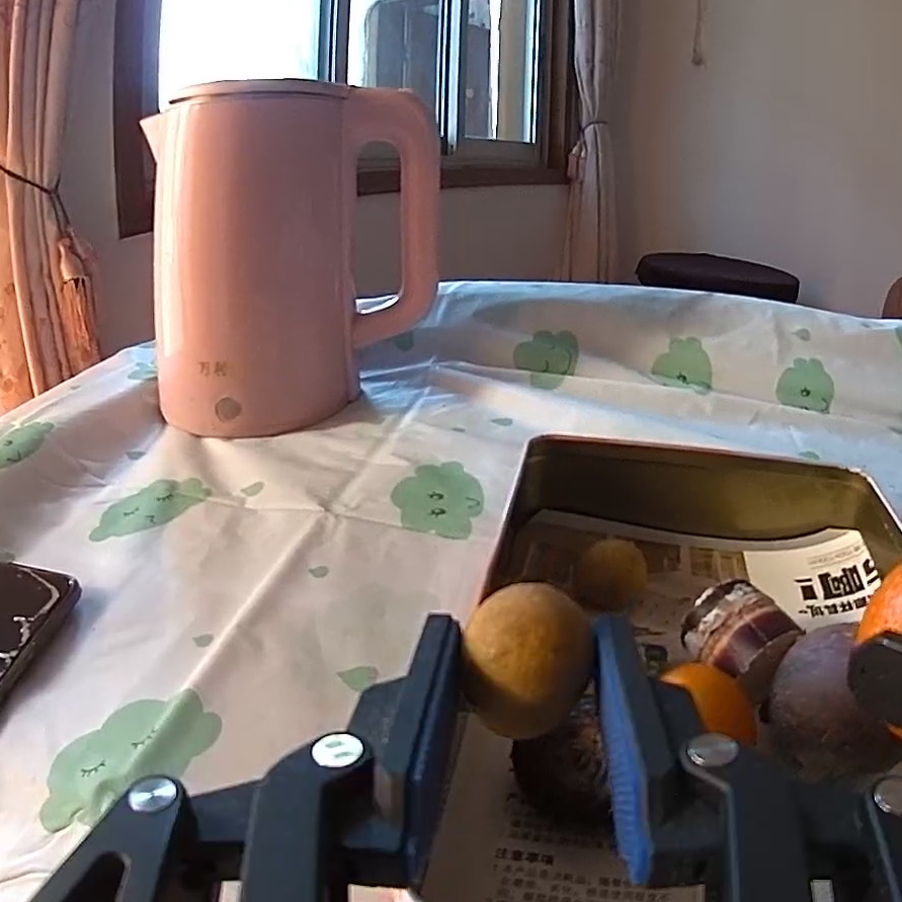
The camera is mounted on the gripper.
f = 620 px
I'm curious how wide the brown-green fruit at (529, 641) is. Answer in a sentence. The physical width of the brown-green fruit at (529, 641) comes out to 2.3 centimetres.
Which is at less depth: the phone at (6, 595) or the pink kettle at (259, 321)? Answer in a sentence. Of the pink kettle at (259, 321) and the phone at (6, 595), the one nearer the lens is the phone.
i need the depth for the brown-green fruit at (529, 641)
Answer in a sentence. The estimated depth of the brown-green fruit at (529, 641) from the camera is 10.6 centimetres.
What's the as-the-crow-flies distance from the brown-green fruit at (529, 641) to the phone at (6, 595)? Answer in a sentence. The segment joining the brown-green fruit at (529, 641) and the phone at (6, 595) has a length of 23.9 centimetres.
